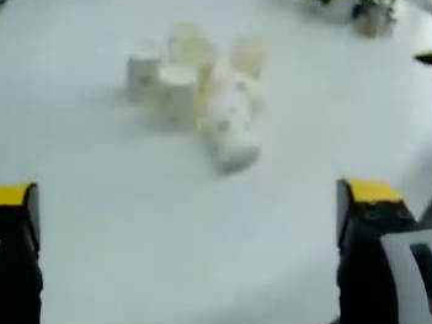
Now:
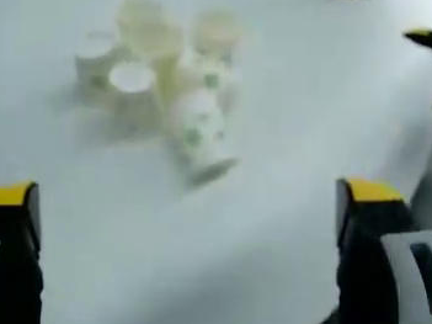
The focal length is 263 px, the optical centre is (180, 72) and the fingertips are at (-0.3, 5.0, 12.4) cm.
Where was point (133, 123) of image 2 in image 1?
[175, 115]
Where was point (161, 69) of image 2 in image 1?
[200, 76]
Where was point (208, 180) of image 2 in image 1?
[236, 170]
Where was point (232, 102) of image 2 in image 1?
[259, 109]
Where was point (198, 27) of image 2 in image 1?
[233, 47]
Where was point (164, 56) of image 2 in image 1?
[203, 64]
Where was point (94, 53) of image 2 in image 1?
[146, 56]
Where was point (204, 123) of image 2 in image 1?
[234, 115]
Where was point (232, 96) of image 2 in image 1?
[259, 104]
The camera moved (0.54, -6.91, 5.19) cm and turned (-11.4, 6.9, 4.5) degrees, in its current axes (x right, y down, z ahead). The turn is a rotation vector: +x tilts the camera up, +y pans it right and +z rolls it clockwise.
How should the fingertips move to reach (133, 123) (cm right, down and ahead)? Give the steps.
Match in image 1: (175, 115)
Lens distortion: small
Corrected for the turn = (175, 115) rotated by (11.4, -6.9, -4.5) degrees = (145, 64)
Disparity in y = 64 − 123 = -59 px
Pixels from centre = 64 − 72 = -8 px
Depth = (focal length × move down − pixels from centre × move ahead) / disparity = (263 × (-6.91) − (-8) × 5.19) / (-59) = (-1817.33 − (-41.52)) / (-59) = -1775.81 / (-59) = 30.1 cm
Right of the camera ≈ -5.5 cm
Down from the camera ≈ 6.0 cm
Offset = (right, down, depth) − fingertips = (-5.5, 6.0, 30.1) − (-0.3, 5.0, 12.4) = (-5.2, 1.0, 17.7) cm
Between the fingers? no
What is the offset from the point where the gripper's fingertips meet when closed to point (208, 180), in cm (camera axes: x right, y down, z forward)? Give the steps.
Match in image 1: (236, 170)
Lens distortion: small
Corrected for the turn = (236, 170) rotated by (11.4, -6.9, -4.5) degrees = (207, 109)
Disparity in y = 109 − 180 = -71 px
Pixels from centre = 109 − 72 = 37 px
Depth = (focal length × move down − pixels from centre × move ahead) / disparity = (263 × (-6.91) − 37 × 5.19) / (-71) = (-1817.33 − 192.03) / (-71) = -2009.36 / (-71) = 28.3 cm
Right of the camera ≈ 3.2 cm
Down from the camera ≈ 12.4 cm
Offset = (right, down, depth) − fingertips = (3.2, 12.4, 28.3) − (-0.3, 5.0, 12.4) = (3.5, 7.4, 15.9) cm
Between the fingers? no
